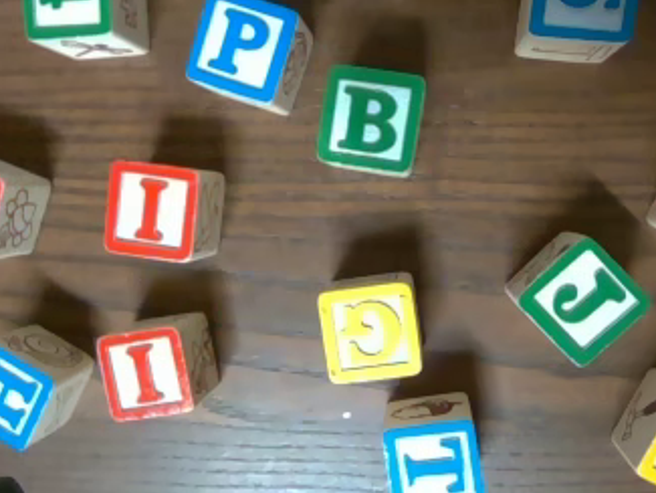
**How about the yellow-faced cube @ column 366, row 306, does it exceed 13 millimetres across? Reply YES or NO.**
YES.

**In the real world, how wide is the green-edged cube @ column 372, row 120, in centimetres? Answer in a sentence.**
To fit around the green-edged cube @ column 372, row 120, the fingers should spread 3.0 centimetres.

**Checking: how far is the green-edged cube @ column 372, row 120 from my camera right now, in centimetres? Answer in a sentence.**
Looking through the camera, the green-edged cube @ column 372, row 120 is about 20.2 centimetres away.

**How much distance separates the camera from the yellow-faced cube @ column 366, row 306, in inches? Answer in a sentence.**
The estimated depth of the yellow-faced cube @ column 366, row 306 from the camera is 8.2 inches.

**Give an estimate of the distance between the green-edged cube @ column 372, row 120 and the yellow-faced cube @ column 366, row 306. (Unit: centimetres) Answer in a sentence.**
The estimated distance from the yellow-faced cube @ column 366, row 306 to the green-edged cube @ column 372, row 120 is 5.8 centimetres.

